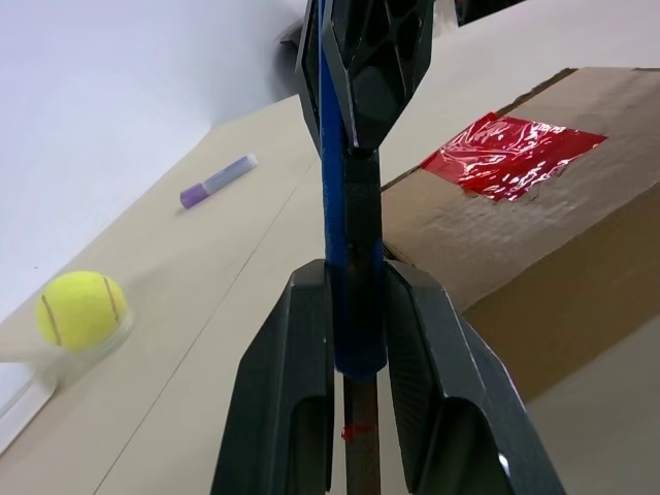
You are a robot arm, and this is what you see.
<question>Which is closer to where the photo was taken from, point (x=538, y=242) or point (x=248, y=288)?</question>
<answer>point (x=538, y=242)</answer>
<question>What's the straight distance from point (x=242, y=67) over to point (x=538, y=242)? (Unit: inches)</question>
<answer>34.4</answer>
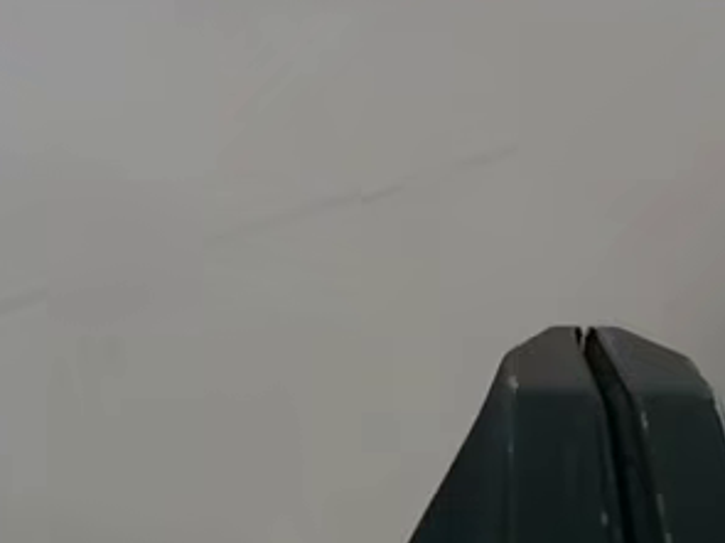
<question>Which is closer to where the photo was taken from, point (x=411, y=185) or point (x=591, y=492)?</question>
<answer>point (x=591, y=492)</answer>
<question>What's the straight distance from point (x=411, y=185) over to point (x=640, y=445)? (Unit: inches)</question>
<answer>5.5</answer>
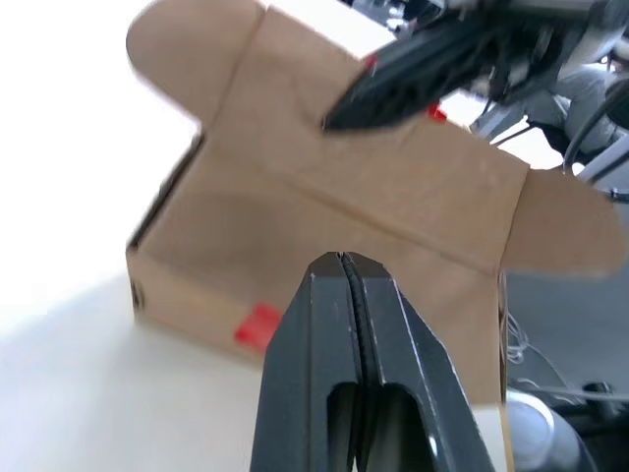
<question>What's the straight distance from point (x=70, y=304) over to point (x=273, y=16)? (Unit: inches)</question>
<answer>6.0</answer>
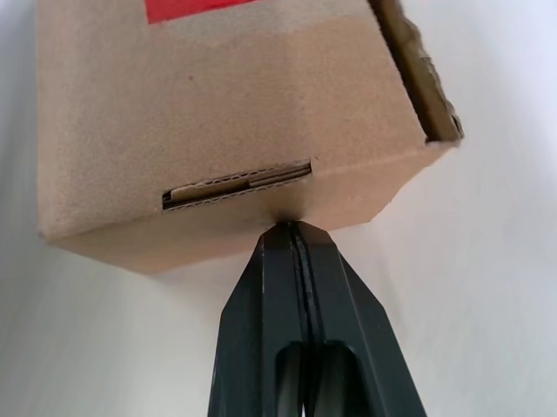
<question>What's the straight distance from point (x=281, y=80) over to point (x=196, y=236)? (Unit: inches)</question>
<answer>1.8</answer>
